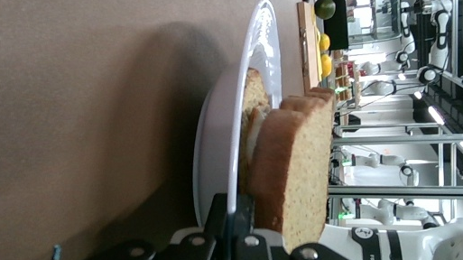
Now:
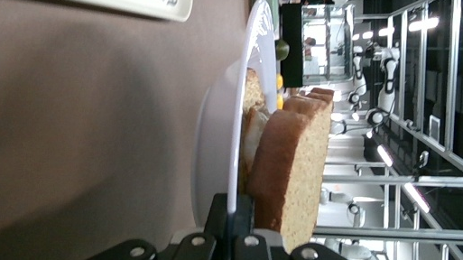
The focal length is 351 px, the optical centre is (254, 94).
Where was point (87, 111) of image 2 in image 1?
[165, 54]
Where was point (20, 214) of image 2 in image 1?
[119, 149]
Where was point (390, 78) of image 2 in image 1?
[442, 32]
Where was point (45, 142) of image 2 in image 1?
[133, 81]
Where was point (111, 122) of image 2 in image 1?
[186, 67]
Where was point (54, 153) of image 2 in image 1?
[141, 92]
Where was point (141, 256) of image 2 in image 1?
on the gripper
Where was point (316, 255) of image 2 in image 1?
on the gripper
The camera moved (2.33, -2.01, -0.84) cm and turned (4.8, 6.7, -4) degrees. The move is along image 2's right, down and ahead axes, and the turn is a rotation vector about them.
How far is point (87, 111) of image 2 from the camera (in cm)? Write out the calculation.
Same point in image 1: (165, 54)
Lens distortion: small
Without the rotation = (165, 54) rotated by (-4.8, -6.7, 4) degrees = (123, 75)
Parallax in x = 123 − 87 = 36 px
Pixels from centre = 123 − 254 = -131 px
Depth = (focal length × move right − pixels from centre × move ahead) ÷ parallax = (351 × 2.33 − (-131) × (-0.84)) ÷ 36 = (817.83 − 110.04) ÷ 36 = 707.79 ÷ 36 = 19.7 cm
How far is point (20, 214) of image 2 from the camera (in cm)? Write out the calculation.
Same point in image 1: (119, 149)
Lens distortion: small
Without the rotation = (119, 149) rotated by (-4.8, -6.7, 4) degrees = (62, 172)
Parallax in x = 62 − 20 = 42 px
Pixels from centre = 62 − 254 = -192 px
Depth = (focal length × move right − pixels from centre × move ahead) ÷ parallax = (351 × 2.33 − (-192) × (-0.84)) ÷ 42 = (817.83 − 161.28) ÷ 42 = 656.55 ÷ 42 = 15.6 cm
